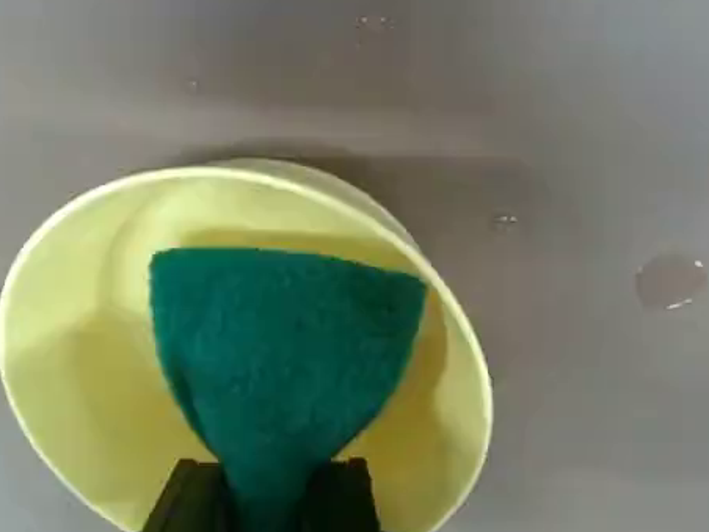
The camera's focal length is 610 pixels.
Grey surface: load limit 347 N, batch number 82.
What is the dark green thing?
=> It is a soft, fuzzy piece of material, like a scouring pad or cloth.
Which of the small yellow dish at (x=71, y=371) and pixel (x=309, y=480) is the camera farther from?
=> the small yellow dish at (x=71, y=371)
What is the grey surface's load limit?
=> 347 N
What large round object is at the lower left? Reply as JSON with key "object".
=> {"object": "yellow bowl"}
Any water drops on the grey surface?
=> Yes, a few drops.
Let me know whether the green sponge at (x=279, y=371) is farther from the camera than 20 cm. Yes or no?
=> no
